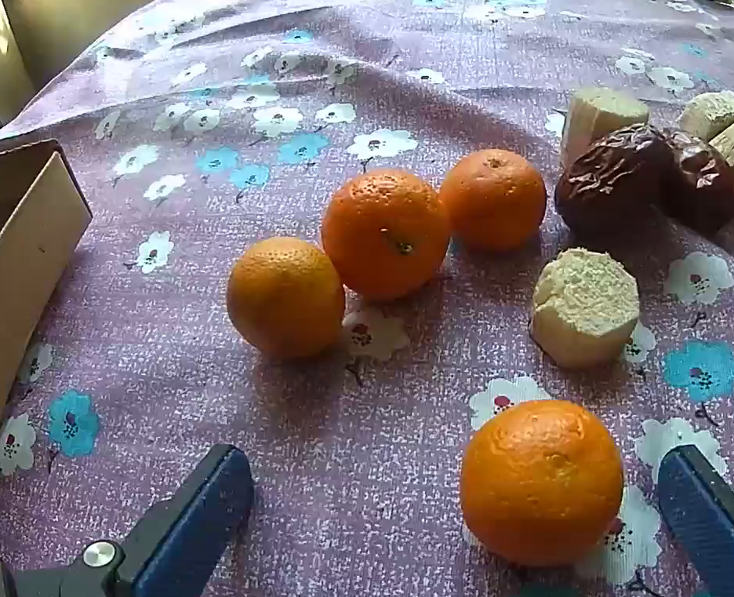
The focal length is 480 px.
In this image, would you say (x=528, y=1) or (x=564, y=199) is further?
(x=528, y=1)

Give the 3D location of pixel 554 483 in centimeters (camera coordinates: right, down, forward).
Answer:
(3.3, 3.4, 7.8)

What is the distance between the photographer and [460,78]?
223mm

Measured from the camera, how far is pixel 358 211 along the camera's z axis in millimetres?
130

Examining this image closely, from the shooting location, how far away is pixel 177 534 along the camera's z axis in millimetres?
79

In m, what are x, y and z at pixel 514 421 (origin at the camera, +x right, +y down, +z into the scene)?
(0.029, 0.024, 0.090)

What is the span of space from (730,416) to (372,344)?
0.343ft

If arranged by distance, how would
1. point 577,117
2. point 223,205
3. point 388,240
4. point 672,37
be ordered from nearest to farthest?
1. point 388,240
2. point 577,117
3. point 223,205
4. point 672,37

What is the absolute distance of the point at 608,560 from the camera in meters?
0.088

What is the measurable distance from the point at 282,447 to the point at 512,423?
0.203 ft

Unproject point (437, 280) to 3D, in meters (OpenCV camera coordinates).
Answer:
(0.021, -0.006, 0.147)

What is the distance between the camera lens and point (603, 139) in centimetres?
13.4

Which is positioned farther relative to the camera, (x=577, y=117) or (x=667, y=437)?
(x=577, y=117)

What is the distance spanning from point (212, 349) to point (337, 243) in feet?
0.168

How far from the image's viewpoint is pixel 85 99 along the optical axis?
0.294m

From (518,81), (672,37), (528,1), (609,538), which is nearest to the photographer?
(609,538)

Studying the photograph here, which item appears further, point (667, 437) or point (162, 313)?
point (162, 313)

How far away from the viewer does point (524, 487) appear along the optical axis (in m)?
0.080

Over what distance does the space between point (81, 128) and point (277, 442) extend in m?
0.251

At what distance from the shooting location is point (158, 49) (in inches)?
13.27

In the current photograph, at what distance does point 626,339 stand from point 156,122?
24.7 centimetres

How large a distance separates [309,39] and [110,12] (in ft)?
5.143

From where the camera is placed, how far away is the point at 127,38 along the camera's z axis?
0.352 metres
